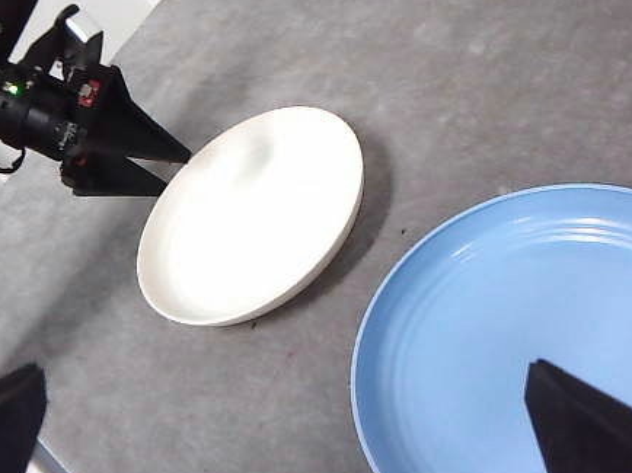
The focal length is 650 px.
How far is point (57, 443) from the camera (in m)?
0.49
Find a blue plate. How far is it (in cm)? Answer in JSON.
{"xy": [605, 281], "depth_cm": 34.0}
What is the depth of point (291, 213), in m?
0.49
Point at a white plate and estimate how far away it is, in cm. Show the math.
Location: (252, 219)
Opposite edges: (158, 312), (346, 125)
Size in the image = √((346 - 158)² + (312 - 125)²) = 265 px
Real size ≈ 19.3 cm
Depth = focal length × real size / size in the image = 650 × 19.3 / 265 = 47.3 cm
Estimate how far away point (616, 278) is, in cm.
33.8
